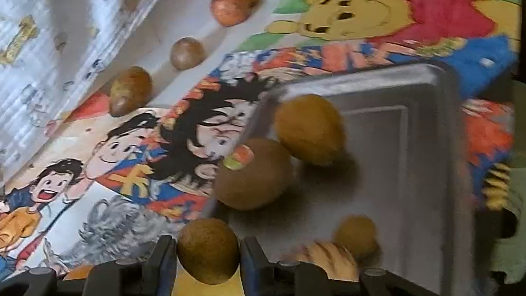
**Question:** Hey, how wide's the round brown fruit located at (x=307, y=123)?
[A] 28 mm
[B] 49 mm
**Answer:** [B] 49 mm

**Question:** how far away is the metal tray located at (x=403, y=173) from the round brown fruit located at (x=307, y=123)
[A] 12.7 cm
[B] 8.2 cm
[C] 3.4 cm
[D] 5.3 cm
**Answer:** [B] 8.2 cm

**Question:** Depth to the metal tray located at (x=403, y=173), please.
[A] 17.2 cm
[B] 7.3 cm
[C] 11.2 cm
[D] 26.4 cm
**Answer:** [D] 26.4 cm

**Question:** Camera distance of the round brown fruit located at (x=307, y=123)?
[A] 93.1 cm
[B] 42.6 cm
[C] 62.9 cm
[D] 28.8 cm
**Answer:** [D] 28.8 cm

